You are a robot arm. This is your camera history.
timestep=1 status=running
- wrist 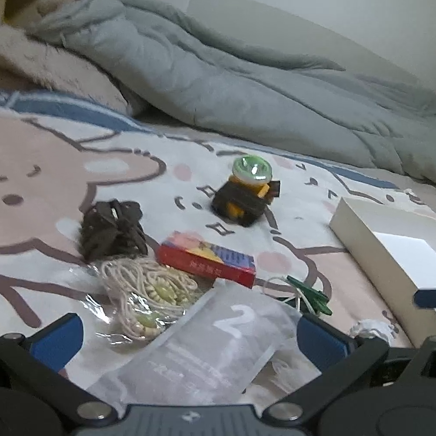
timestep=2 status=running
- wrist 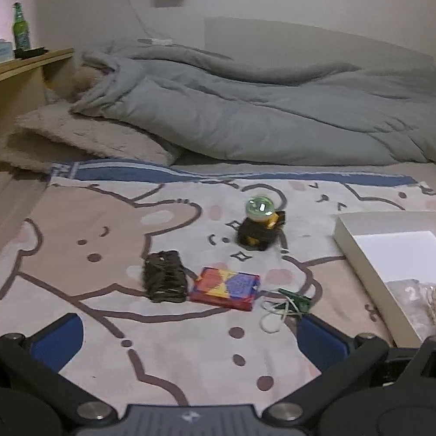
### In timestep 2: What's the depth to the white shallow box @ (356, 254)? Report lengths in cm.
About 48.4 cm.

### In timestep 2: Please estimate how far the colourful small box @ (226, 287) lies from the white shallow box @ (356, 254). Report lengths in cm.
Best guess: 22.7 cm.

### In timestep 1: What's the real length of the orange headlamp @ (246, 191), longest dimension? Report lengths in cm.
Best guess, 9.3 cm.

